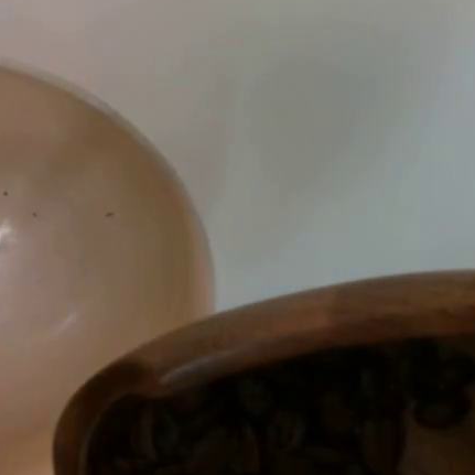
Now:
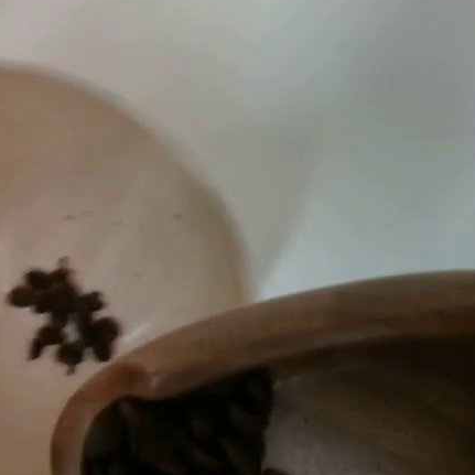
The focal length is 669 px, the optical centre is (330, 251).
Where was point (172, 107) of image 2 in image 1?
[113, 112]
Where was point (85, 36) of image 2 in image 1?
[30, 26]
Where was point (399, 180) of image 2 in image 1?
[315, 214]
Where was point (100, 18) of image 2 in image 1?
[50, 11]
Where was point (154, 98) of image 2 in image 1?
[96, 101]
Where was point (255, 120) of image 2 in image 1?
[193, 139]
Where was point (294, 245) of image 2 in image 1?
[215, 260]
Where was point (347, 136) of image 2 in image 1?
[275, 168]
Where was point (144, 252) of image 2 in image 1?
[66, 250]
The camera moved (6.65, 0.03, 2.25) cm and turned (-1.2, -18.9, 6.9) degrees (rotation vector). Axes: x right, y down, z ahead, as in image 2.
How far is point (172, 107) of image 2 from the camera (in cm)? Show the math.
Match in image 1: (113, 112)
Lens distortion: small
Without the rotation = (113, 112) rotated by (1.2, 18.9, -6.9) degrees = (325, 118)
Parallax in x = 325 - 172 = 153 px
Pixels from centre = 325 - 330 = -5 px
Depth = (focal length * move right - pixels from centre * move ahead) / parallax = (669 * 6.65 - (-5) * 2.25) / 153 = (4448.85 - (-11.25)) / 153 = 4460.1 / 153 = 29.2 cm
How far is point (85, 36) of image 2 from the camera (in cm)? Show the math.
Match in image 1: (30, 26)
Lens distortion: small
Without the rotation = (30, 26) rotated by (1.2, 18.9, -6.9) degrees = (244, 53)
Parallax in x = 244 - 85 = 159 px
Pixels from centre = 244 - 330 = -86 px
Depth = (focal length * move right - pixels from centre * move ahead) / parallax = (669 * 6.65 - (-86) * 2.25) / 159 = (4448.85 - (-193.5)) / 159 = 4642.35 / 159 = 29.2 cm
